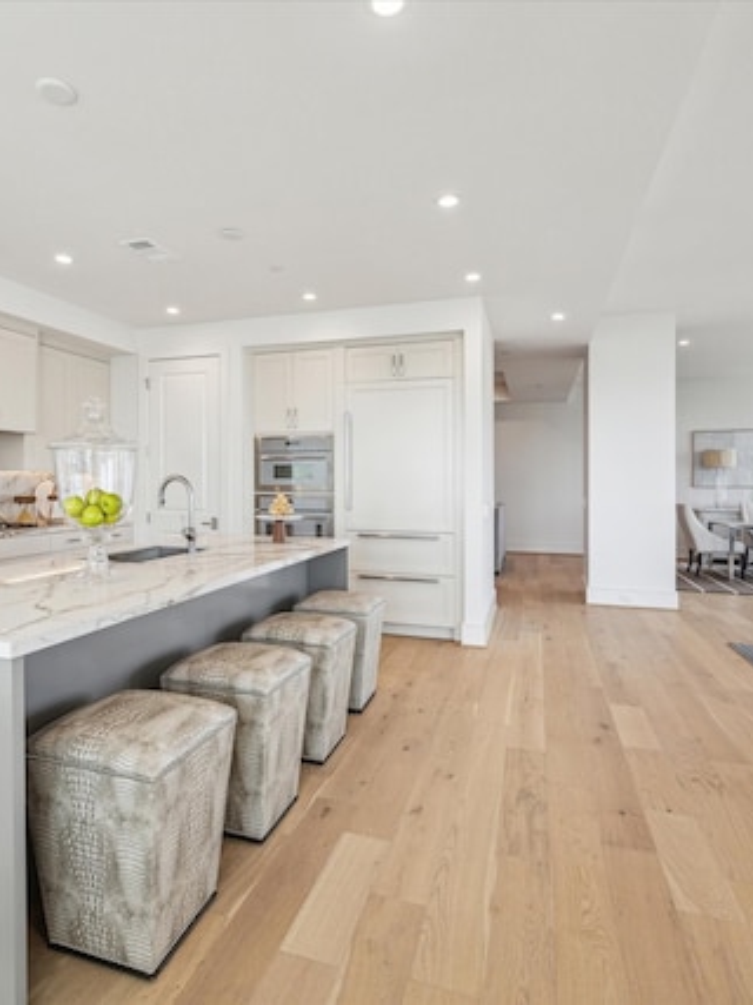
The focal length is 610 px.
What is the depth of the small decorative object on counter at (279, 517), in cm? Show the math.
Edge pixels: (273, 493), (285, 542)
Physical size ≈ 27.8 cm
Apparent size = √((285 - 273)² + (542 - 493)²) = 50 px
Distance from the camera = focal length · physical size / apparent size = 610 · 27.8 / 50 = 339.2 cm
